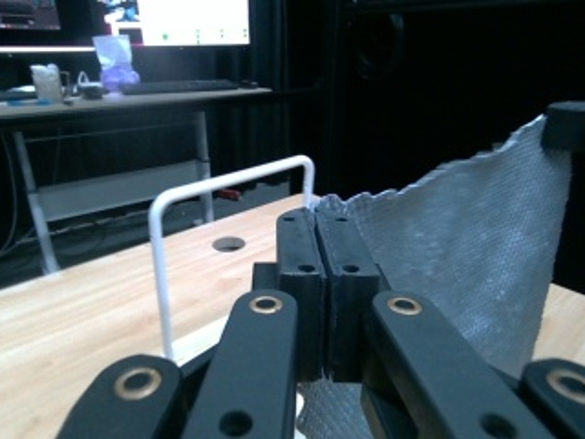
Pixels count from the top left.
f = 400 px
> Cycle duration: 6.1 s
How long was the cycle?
The cycle lasted 6.1 s.
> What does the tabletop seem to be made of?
Light-coloured wood
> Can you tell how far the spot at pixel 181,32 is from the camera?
1.56 m.
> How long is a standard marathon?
About 42.2 kilometres
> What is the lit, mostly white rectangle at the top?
It is a computer monitor.
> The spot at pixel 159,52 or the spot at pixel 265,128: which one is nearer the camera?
The spot at pixel 159,52.
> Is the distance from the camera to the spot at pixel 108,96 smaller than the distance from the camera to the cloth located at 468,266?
No.
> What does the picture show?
A black robot gripper is over a light wooden table, with a grey-blue textured cloth and a white frame nearby and a desk with monitors behind.
